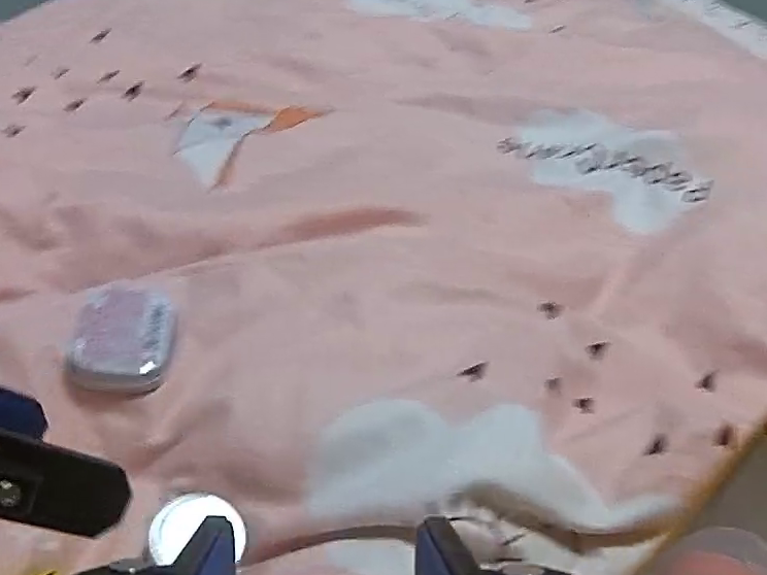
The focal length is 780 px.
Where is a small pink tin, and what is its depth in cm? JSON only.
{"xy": [121, 340], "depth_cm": 36.3}
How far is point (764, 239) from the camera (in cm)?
48.3
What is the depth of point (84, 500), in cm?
16.3
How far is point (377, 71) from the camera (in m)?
0.622
